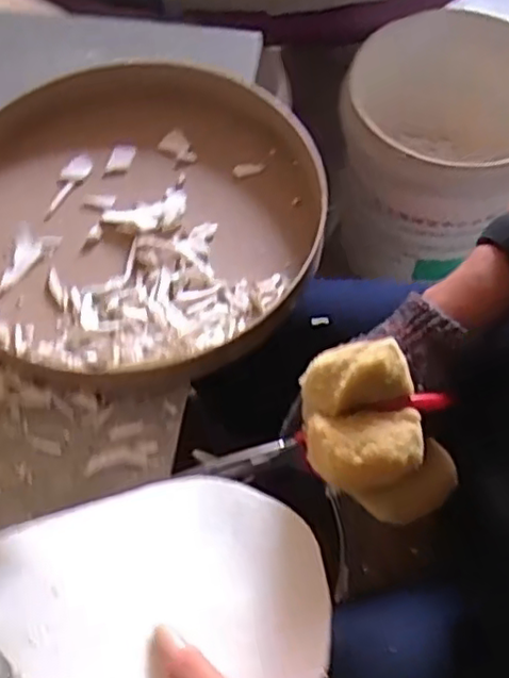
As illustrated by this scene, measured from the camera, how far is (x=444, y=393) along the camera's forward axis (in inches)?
15.63

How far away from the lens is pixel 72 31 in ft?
2.193

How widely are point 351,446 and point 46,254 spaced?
12.53 inches

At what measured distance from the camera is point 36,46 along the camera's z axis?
65.0cm

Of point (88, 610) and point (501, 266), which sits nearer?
point (88, 610)

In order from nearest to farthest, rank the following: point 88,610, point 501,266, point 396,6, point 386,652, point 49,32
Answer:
point 88,610, point 501,266, point 386,652, point 49,32, point 396,6

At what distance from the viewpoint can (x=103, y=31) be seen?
0.656 meters

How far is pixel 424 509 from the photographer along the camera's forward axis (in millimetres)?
430

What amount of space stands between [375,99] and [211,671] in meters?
0.851

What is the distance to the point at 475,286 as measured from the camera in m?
0.403

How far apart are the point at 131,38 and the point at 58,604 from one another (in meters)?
0.501

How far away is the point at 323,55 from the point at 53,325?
574 mm

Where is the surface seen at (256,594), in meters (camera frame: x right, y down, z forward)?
(0.001, 0.129, 0.357)

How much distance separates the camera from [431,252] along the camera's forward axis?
3.314 feet

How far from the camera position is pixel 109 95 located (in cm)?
59.3

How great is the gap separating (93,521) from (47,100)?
372 millimetres

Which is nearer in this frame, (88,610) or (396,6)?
(88,610)

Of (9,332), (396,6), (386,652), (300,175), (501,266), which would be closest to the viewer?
(501,266)

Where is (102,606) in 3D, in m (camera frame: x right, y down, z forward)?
(-0.078, 0.138, 0.363)

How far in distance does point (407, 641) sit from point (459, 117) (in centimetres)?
82.6

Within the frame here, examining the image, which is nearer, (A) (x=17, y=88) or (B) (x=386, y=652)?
(B) (x=386, y=652)

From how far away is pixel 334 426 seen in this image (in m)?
0.369

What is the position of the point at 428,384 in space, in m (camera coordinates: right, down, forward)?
(0.099, 0.026, 0.402)
